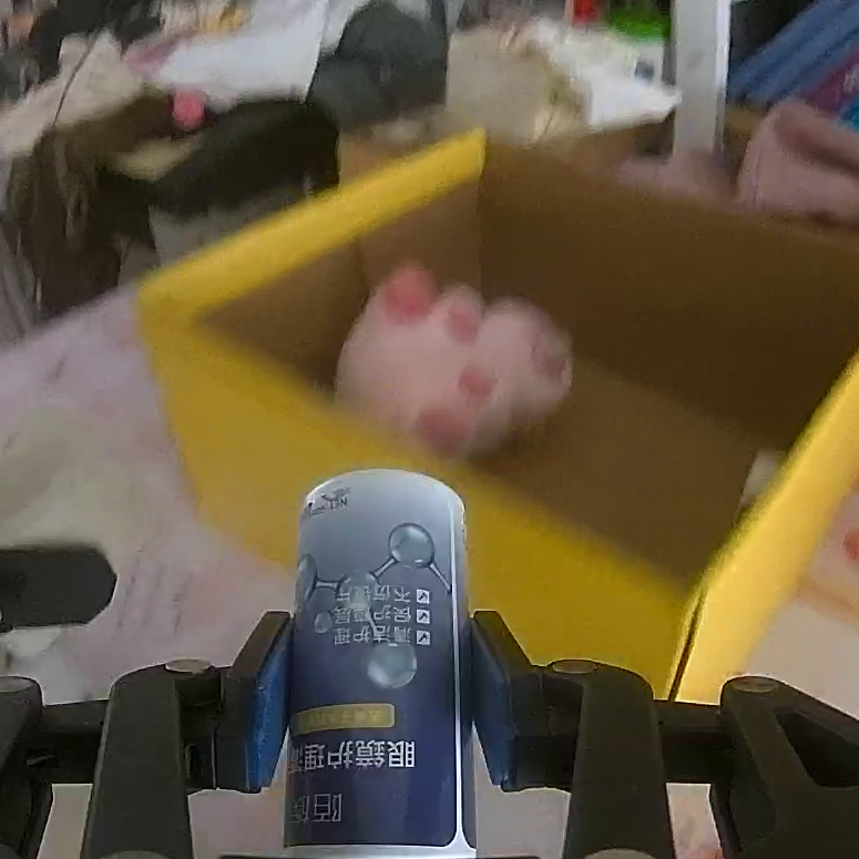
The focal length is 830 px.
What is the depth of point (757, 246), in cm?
32.5
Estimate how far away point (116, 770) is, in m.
0.071
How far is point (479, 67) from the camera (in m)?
0.545
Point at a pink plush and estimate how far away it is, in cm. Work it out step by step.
Location: (443, 369)
Edges: (357, 320), (554, 409)
Size in pixels = √((554 − 357)² + (409 − 320)²) = 216 px
Real size ≈ 9.5 cm
Depth = focal length × real size ÷ size in pixels = 830 × 9.5 ÷ 216 = 36.5 cm
